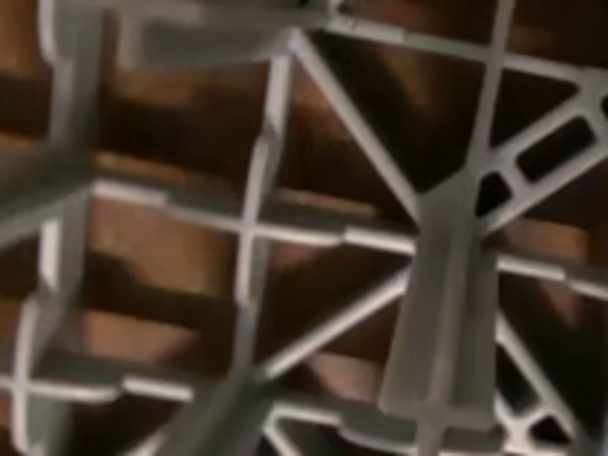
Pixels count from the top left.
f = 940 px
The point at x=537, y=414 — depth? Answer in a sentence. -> It's about 7.1 in away.
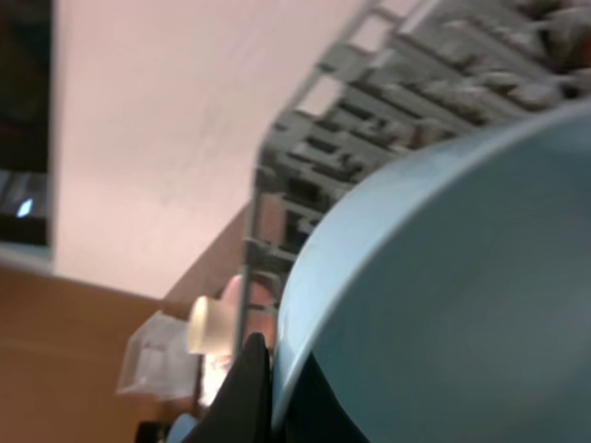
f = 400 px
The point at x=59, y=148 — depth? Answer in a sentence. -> It's about 26.7 in away.
